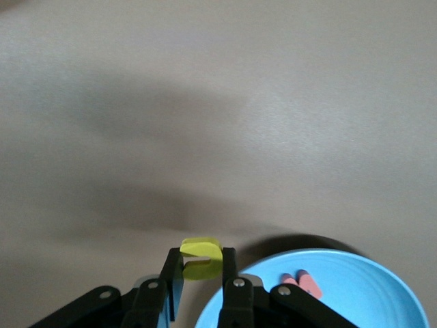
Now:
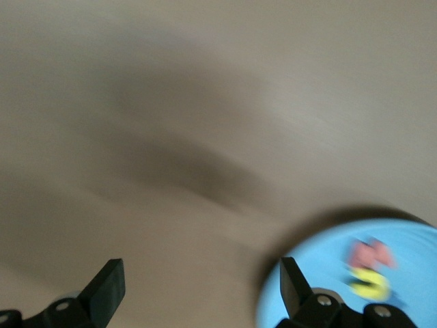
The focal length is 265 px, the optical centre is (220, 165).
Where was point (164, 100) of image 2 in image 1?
[41, 182]
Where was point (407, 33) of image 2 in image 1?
[256, 66]
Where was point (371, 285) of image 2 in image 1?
hidden
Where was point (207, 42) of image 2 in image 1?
[67, 117]
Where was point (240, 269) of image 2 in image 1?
out of view
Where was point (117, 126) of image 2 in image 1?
[1, 219]
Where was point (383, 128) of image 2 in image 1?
[265, 157]
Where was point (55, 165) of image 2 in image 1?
out of view
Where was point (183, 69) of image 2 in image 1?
[51, 148]
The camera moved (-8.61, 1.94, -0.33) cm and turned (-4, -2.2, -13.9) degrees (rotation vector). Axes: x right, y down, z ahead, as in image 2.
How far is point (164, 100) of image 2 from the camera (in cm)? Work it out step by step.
Same point in image 1: (41, 182)
Lens distortion: small
With the camera's turn undone = (41, 182) rotated by (4, 2.2, 13.9) degrees = (58, 122)
Disparity in x = 58 - 164 = -106 px
Pixels from centre = 58 - 220 = -162 px
Depth = (focal length * move right - pixels from centre * move ahead) / disparity = (265 * (-8.61) - (-162) * (-0.33)) / (-106) = (-2281.65 - 53.46) / (-106) = -2335.11 / (-106) = 22.0 cm
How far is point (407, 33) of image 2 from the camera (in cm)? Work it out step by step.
Same point in image 1: (256, 66)
Lens distortion: small
With the camera's turn undone = (256, 66) rotated by (4, 2.2, 13.9) degrees = (293, 57)
Disparity in x = 293 - 407 = -114 px
Pixels from centre = 293 - 220 = 73 px
Depth = (focal length * move right - pixels from centre * move ahead) / disparity = (265 * (-8.61) - 73 * (-0.33)) / (-114) = (-2281.65 - (-24.09)) / (-114) = -2257.56 / (-114) = 19.8 cm
